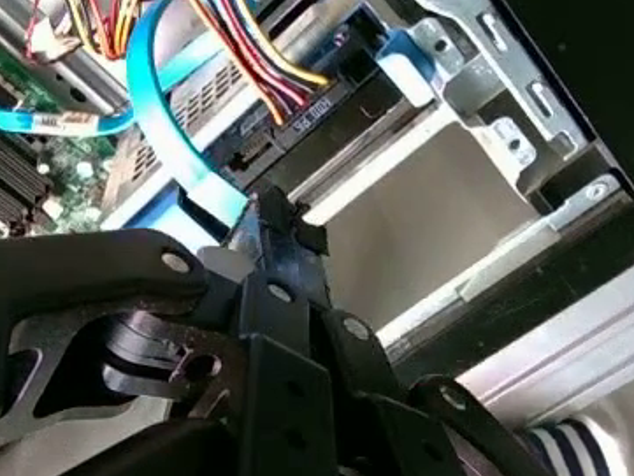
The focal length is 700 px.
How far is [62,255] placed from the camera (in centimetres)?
9.6

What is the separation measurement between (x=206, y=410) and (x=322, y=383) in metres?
0.016

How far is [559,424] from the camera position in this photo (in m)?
0.507

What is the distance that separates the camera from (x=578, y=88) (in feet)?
0.588

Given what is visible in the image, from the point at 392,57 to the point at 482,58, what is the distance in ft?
0.104

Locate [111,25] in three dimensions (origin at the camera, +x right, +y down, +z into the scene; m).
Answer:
(-0.077, -0.079, 0.257)

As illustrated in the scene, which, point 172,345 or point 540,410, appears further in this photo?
point 540,410

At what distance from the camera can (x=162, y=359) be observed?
108mm

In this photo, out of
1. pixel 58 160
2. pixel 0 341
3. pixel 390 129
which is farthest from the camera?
pixel 58 160

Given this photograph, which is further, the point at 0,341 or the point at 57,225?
the point at 57,225

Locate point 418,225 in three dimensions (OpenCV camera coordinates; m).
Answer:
(0.038, -0.004, 0.276)

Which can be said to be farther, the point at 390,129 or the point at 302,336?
the point at 390,129

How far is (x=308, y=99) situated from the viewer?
187mm

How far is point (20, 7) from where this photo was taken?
309 mm

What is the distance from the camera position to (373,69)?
19.1cm

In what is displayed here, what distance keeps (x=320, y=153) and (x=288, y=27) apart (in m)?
0.053

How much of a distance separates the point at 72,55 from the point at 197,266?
24.5cm

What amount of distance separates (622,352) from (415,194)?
254 mm

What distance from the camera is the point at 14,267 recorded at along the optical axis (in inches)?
3.45

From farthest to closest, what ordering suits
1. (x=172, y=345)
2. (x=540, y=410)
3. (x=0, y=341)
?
(x=540, y=410), (x=172, y=345), (x=0, y=341)

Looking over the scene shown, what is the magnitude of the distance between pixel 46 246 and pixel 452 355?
15.1 cm

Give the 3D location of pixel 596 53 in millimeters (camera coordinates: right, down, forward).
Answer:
(65, -43, 175)

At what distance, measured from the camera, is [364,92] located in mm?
194
